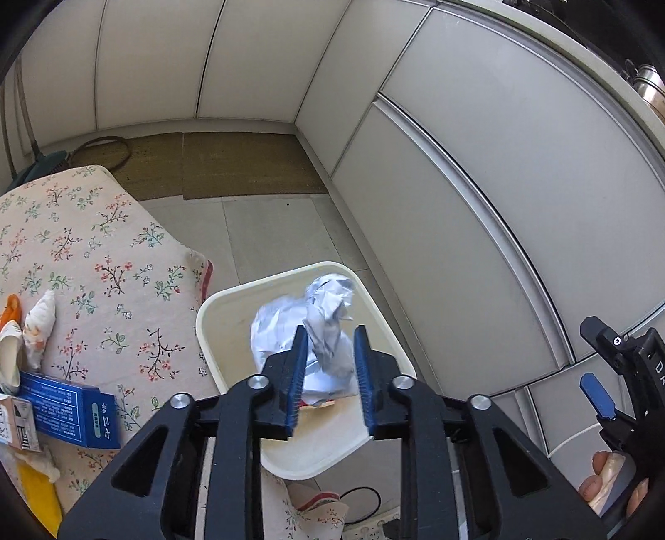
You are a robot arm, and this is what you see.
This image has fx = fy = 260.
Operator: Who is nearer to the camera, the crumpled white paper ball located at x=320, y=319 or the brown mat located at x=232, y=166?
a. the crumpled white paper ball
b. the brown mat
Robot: a. the crumpled white paper ball
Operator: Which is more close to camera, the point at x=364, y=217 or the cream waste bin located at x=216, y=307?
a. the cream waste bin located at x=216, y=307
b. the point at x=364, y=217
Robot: a. the cream waste bin located at x=216, y=307
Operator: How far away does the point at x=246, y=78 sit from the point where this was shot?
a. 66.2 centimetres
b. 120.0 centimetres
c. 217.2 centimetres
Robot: a. 66.2 centimetres
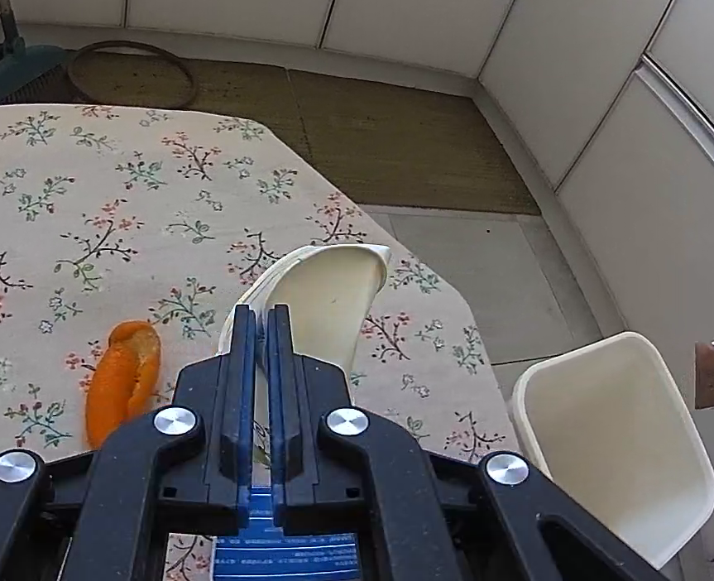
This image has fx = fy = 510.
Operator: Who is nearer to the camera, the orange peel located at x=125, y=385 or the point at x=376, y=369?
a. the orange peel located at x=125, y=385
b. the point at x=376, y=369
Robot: a. the orange peel located at x=125, y=385
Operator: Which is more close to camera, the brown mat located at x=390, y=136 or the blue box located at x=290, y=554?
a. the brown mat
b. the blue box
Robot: b. the blue box
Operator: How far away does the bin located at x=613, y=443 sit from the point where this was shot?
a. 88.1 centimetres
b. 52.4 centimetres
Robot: b. 52.4 centimetres
